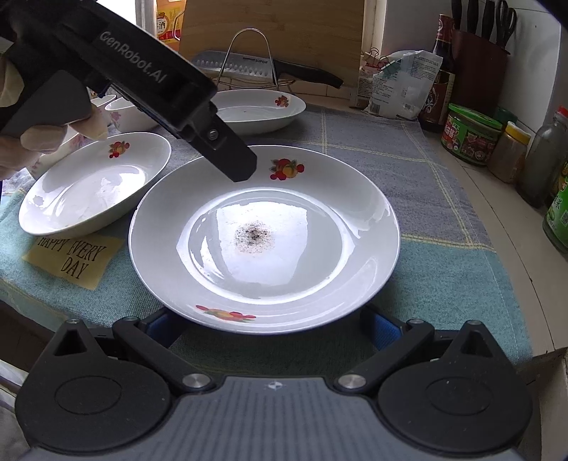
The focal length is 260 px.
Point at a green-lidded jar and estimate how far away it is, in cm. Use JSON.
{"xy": [470, 135], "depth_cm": 29.7}
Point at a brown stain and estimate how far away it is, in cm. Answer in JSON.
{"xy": [253, 237], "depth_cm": 18.6}
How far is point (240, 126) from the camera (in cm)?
28.2
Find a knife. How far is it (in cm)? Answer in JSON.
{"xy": [243, 66], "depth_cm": 39.6}
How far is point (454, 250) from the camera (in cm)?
18.9
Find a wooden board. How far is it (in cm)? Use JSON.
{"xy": [320, 34], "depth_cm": 35.7}
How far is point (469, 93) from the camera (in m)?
0.329
